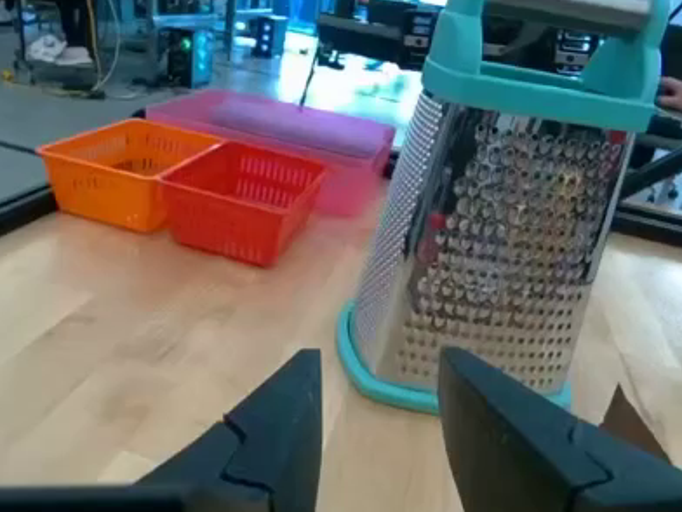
Input: Note to self: check how much farther the spot at (21, 227) is from the camera than the spot at (101, 370).
1: 238 millimetres
2: 134 millimetres
Output: 2: 134 millimetres
Input: Which is closer to the camera if you compare the spot at (488, 101) and the spot at (65, 143)?
1: the spot at (65, 143)
2: the spot at (488, 101)
Output: 2: the spot at (488, 101)
Input: Out of the spot at (113, 176) and the spot at (601, 410), which one is the farther away?
1: the spot at (113, 176)
2: the spot at (601, 410)
Output: 1: the spot at (113, 176)
